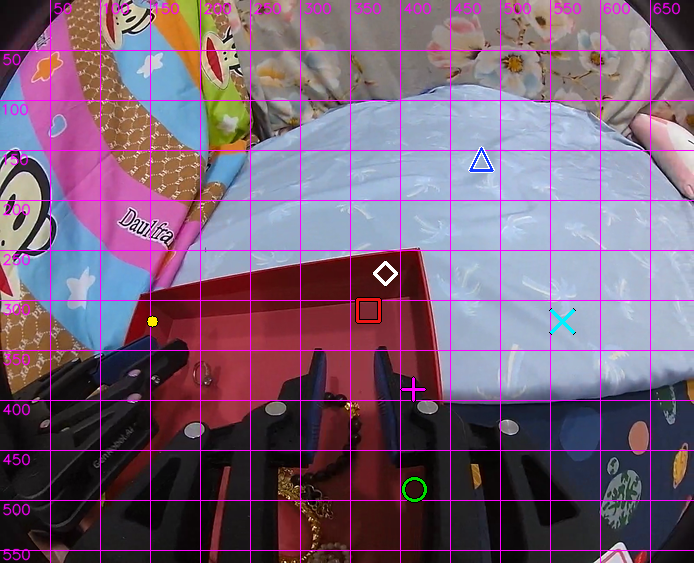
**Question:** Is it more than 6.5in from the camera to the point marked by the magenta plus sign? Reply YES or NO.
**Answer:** NO

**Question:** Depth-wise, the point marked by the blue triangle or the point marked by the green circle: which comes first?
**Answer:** point marked by the green circle

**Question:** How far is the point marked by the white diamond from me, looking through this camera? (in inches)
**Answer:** 6.4

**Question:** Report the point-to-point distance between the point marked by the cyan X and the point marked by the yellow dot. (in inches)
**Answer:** 13.6

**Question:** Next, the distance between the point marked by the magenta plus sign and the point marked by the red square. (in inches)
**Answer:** 3.9

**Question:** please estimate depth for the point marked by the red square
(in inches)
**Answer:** 7.3

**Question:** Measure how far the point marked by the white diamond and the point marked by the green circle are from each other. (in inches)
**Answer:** 5.2

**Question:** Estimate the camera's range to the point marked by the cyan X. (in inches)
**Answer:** 5.9

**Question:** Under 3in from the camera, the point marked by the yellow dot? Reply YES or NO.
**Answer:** NO

